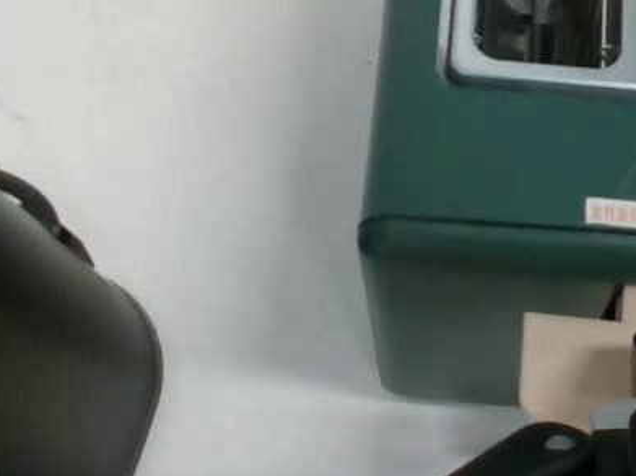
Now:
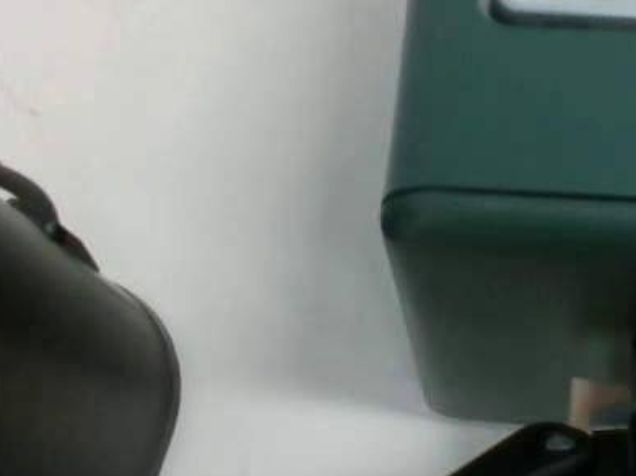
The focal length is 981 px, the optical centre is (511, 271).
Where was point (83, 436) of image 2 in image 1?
[87, 410]
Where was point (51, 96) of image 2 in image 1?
[38, 103]
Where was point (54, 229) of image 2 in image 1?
[59, 231]
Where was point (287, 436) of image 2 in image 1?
[258, 411]
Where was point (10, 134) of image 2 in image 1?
[1, 137]
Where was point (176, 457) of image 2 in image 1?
[159, 429]
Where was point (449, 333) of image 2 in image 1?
[407, 326]
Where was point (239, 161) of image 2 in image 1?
[213, 166]
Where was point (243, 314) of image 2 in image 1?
[217, 304]
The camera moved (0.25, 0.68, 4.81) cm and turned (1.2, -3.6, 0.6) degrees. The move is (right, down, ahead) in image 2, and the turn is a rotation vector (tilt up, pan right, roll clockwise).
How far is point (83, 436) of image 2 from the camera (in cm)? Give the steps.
In image 1: (87, 410)
Lens distortion: small
With the camera's turn undone = (87, 410) rotated by (-1.2, 3.6, -0.6) degrees = (159, 431)
Parallax in x = 159 - 83 = 76 px
Pixels from centre = 159 - 511 = -352 px
Depth = (focal length * move right - pixels from centre * move ahead) / parallax = (981 * 0.25 - (-352) * 4.81) / 76 = (245.25 - (-1693.12)) / 76 = 1938.37 / 76 = 25.5 cm
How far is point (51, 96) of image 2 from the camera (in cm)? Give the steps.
In image 1: (38, 103)
Lens distortion: small
With the camera's turn undone = (38, 103) rotated by (-1.2, 3.6, -0.6) degrees = (112, 133)
Parallax in x = 112 - 51 = 61 px
Pixels from centre = 112 - 511 = -399 px
Depth = (focal length * move right - pixels from centre * move ahead) / parallax = (981 * 0.25 - (-399) * 4.81) / 61 = (245.25 - (-1919.19)) / 61 = 2164.44 / 61 = 35.5 cm
